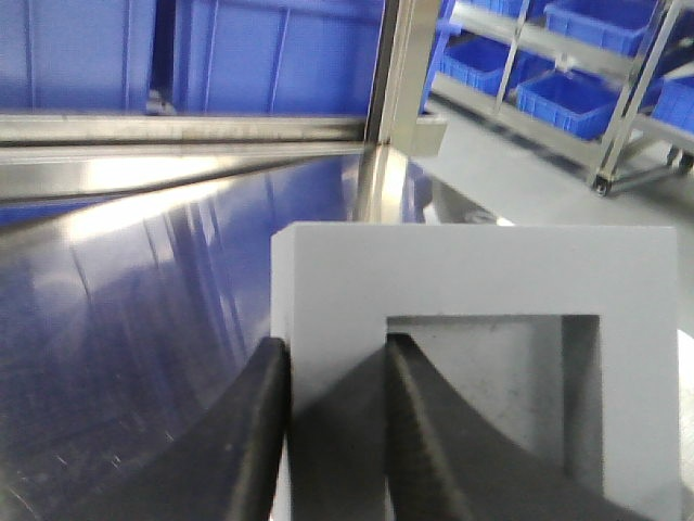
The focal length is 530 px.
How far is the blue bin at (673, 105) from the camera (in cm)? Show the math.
Real span: about 18.0 cm
Endpoints: (673, 80), (673, 125)
Apparent span = 125 - 80 = 45 px
Depth = focal length * real span / apparent span = 530 * 18.0 / 45 = 212.0 cm
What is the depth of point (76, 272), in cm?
48.4
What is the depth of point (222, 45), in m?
0.686
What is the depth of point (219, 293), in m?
0.480
